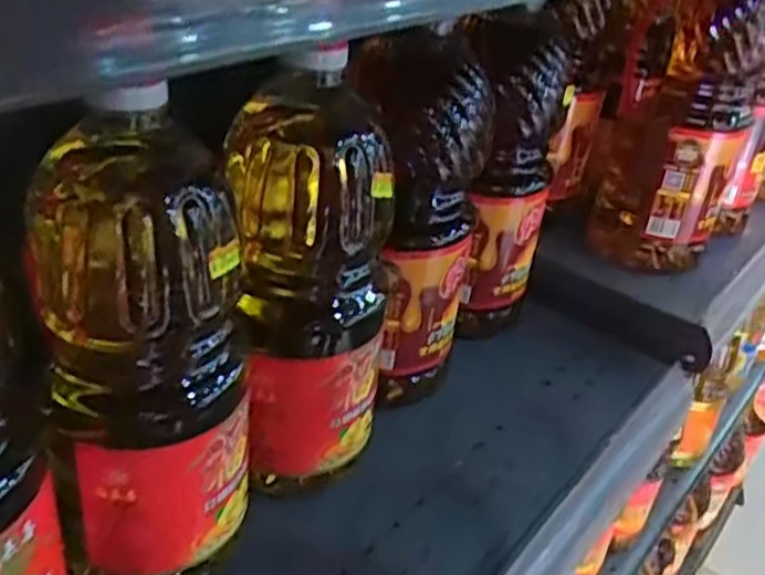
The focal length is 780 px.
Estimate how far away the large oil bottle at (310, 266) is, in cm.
44.8
